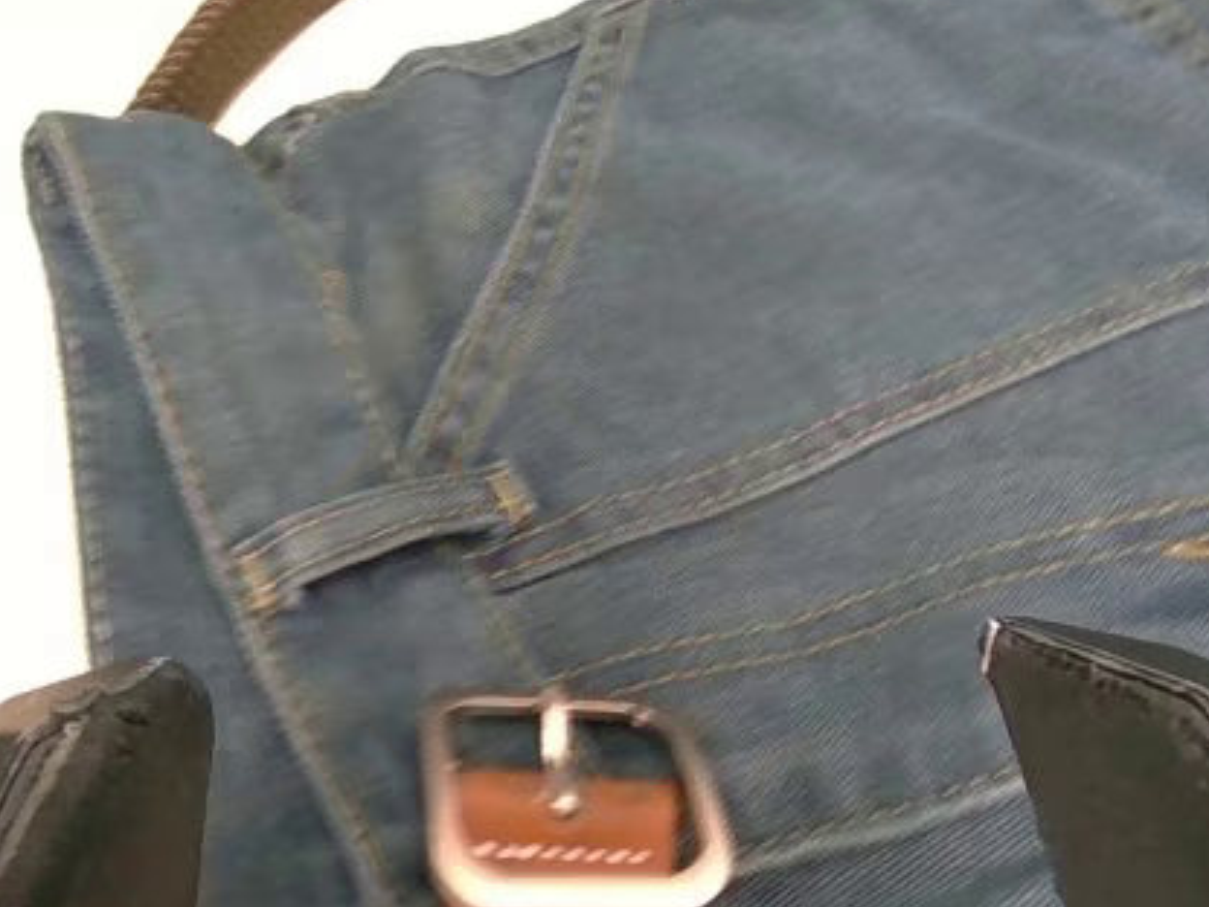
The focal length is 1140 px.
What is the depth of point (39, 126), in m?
0.235
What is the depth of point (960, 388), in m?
0.212
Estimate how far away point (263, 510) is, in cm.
19.9
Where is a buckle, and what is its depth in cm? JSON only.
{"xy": [498, 896], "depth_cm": 14.9}
